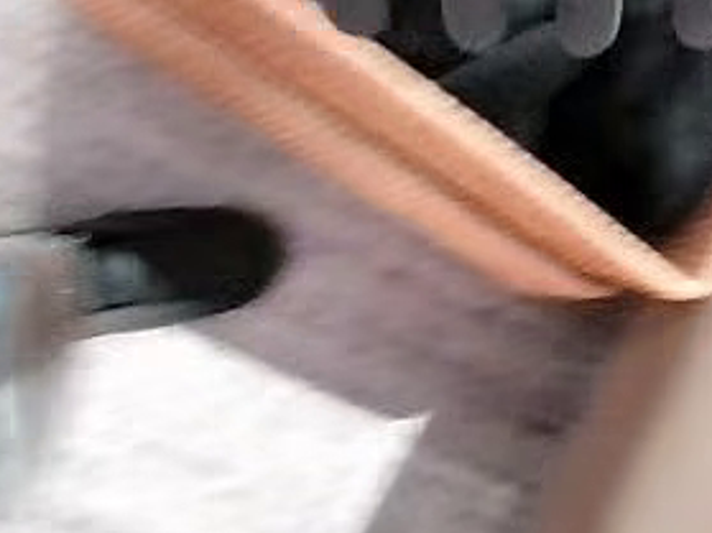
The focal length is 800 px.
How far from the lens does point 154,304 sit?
551 mm

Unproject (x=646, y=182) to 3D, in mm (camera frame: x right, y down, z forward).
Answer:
(161, -48, 422)

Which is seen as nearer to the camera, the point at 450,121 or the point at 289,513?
the point at 450,121

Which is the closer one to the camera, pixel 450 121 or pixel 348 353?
pixel 450 121

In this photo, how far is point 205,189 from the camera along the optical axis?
578 millimetres

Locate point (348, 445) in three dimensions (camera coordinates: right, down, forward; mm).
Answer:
(-3, 129, 590)

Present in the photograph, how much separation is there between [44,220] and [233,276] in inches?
4.58

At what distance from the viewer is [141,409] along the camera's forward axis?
57.1cm

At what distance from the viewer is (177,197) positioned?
575 mm

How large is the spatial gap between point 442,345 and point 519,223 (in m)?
0.172

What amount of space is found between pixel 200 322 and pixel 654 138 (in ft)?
1.075

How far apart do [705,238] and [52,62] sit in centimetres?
42.0

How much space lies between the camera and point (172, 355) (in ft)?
1.886

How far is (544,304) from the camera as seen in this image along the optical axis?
2.007ft

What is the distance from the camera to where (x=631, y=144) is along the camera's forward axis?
420 mm

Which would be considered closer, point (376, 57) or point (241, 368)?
point (376, 57)

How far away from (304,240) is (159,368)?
0.126m

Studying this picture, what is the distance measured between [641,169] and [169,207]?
31.2cm

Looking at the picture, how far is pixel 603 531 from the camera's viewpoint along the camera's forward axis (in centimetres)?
37.7

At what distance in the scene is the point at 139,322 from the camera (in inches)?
21.98

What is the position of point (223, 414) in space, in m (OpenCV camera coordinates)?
(-0.085, 0.101, 0.579)
